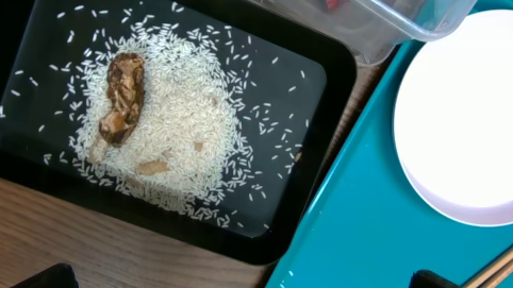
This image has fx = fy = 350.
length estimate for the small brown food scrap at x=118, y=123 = 7.4 cm
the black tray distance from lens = 28.4 cm
